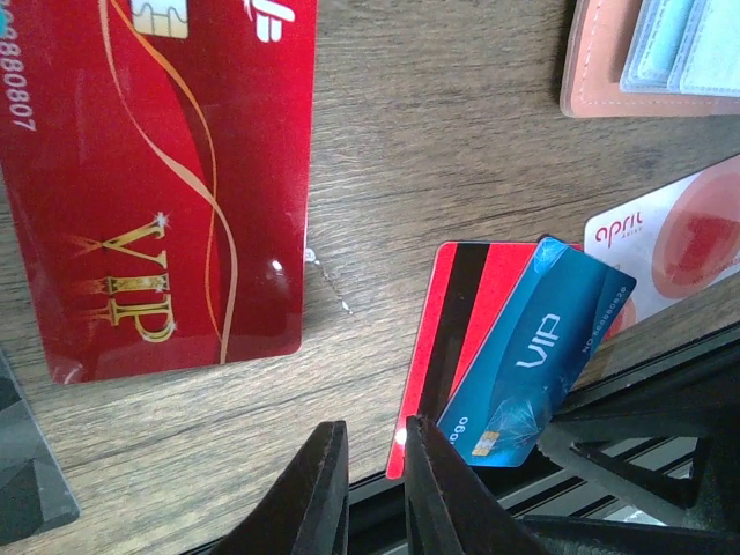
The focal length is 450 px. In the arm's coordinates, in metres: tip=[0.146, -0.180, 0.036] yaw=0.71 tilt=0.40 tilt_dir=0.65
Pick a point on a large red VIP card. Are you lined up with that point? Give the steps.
Large red VIP card: pixel (162, 174)
Going straight down, the gripper lands at: (329, 361)
Gap right in the picture ≈ -0.031 m
Gap up in the picture ≈ 0.054 m
Picture right, in the arm's axes = (cos(yaw), sin(yaw)) = (cos(0.71), sin(0.71)) = (0.758, 0.652)
Picture up, in the arm's axes = (-sin(yaw), cos(yaw)) = (-0.652, 0.758)
Move = gap right * picture right + gap up * picture up = -0.031 * (0.758, 0.652) + 0.054 * (-0.652, 0.758) = (-0.059, 0.021) m
Goal = tip + move = (0.146, -0.180) + (-0.059, 0.021) = (0.087, -0.159) m
Distance to move = sqrt((-0.059)^2 + 0.021^2) = 0.063 m
Lined up (within 0.02 m)? 0.063 >= 0.02, so no
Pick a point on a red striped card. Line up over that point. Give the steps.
Red striped card: pixel (463, 311)
Going straight down, the gripper lands at: (329, 361)
Gap right in the picture ≈ 0.041 m
Gap up in the picture ≈ 0.007 m
Picture right, in the arm's axes = (cos(yaw), sin(yaw)) = (cos(0.71), sin(0.71)) = (0.758, 0.652)
Picture up, in the arm's axes = (-sin(yaw), cos(yaw)) = (-0.652, 0.758)
Move = gap right * picture right + gap up * picture up = 0.041 * (0.758, 0.652) + 0.007 * (-0.652, 0.758) = (0.027, 0.032) m
Goal = tip + move = (0.146, -0.180) + (0.027, 0.032) = (0.173, -0.148) m
Distance to move = sqrt(0.027^2 + 0.032^2) = 0.042 m
Lined up already (within 0.02 m)? 0.042 >= 0.02, so no
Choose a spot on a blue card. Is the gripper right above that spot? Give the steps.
Blue card: pixel (532, 359)
Going straight down, the gripper lands at: (329, 361)
Gap right in the picture ≈ 0.071 m
Gap up in the picture ≈ -0.019 m
Picture right, in the arm's axes = (cos(yaw), sin(yaw)) = (cos(0.71), sin(0.71)) = (0.758, 0.652)
Picture up, in the arm's axes = (-sin(yaw), cos(yaw)) = (-0.652, 0.758)
Move = gap right * picture right + gap up * picture up = 0.071 * (0.758, 0.652) + (-0.019) * (-0.652, 0.758) = (0.066, 0.032) m
Goal = tip + move = (0.146, -0.180) + (0.066, 0.032) = (0.212, -0.148) m
Distance to move = sqrt(0.066^2 + 0.032^2) = 0.073 m
Lined up (within 0.02 m)? 0.073 >= 0.02, so no
